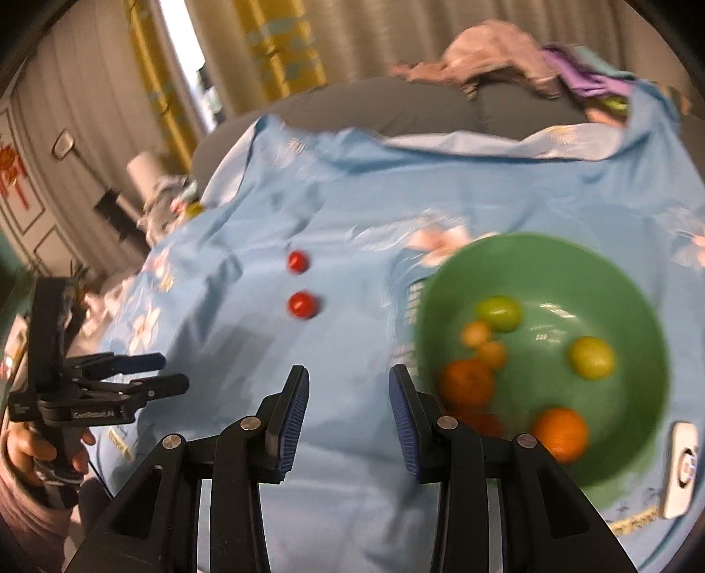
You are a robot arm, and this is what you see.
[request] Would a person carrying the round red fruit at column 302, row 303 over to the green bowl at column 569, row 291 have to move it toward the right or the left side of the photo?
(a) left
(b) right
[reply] (b)
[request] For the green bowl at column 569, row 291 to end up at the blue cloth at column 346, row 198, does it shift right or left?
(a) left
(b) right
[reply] (a)
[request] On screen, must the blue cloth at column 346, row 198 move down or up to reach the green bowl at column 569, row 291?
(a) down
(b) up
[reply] (a)
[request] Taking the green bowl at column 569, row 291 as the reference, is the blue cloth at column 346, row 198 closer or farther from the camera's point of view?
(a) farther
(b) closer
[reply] (a)
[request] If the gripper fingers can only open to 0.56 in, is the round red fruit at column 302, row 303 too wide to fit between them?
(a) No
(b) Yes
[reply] (b)
